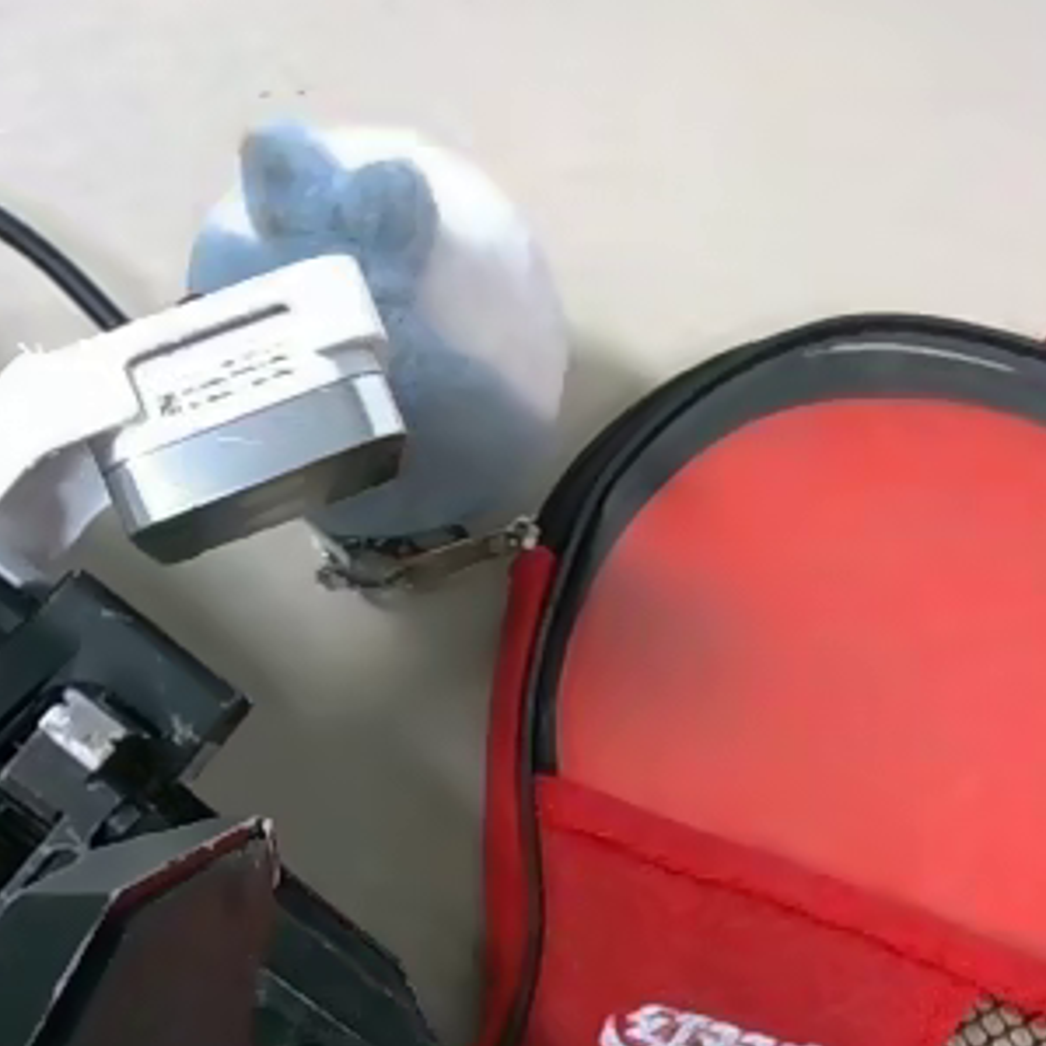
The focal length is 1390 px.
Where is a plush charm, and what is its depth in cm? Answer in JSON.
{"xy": [488, 393], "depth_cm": 25.8}
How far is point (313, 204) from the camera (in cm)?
22.2
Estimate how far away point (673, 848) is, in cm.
25.0
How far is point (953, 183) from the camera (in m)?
0.35
